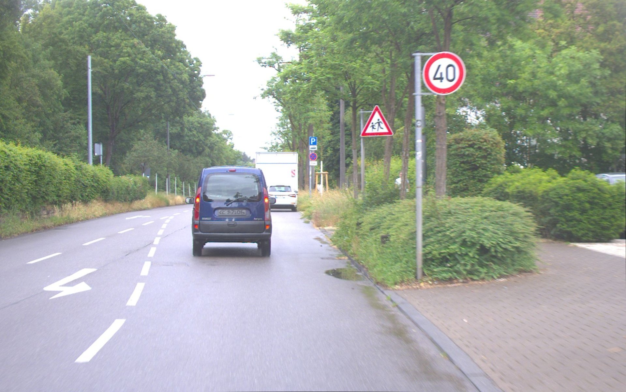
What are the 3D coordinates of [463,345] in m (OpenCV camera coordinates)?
(1.37, 1.37, 10.04)

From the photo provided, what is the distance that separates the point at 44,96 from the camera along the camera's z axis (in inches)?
2642

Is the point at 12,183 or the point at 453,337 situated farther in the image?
the point at 12,183

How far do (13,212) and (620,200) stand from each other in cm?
1880

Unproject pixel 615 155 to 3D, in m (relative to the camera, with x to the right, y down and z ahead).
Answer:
(10.49, -1.26, 38.56)

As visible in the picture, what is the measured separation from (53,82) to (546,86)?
4739 cm

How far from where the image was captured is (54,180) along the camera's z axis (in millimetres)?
38382

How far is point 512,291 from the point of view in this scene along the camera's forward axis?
1400 centimetres

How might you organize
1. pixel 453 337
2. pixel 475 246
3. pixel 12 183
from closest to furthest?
pixel 453 337 → pixel 475 246 → pixel 12 183

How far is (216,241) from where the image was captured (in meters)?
22.3

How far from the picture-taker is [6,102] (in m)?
59.9

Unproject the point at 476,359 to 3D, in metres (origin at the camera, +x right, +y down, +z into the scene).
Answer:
(1.38, 1.39, 9.34)

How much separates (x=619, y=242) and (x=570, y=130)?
66.1ft

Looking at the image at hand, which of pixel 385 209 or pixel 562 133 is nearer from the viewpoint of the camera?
pixel 385 209

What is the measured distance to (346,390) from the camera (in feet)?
26.5

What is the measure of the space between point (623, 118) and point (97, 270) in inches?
980

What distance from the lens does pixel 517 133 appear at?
3952cm

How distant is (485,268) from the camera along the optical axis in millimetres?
15522

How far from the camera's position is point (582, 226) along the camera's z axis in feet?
72.3

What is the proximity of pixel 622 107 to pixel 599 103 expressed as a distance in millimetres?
785

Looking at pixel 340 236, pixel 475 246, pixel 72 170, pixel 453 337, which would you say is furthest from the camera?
pixel 72 170

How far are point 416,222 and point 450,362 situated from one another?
27.7 feet
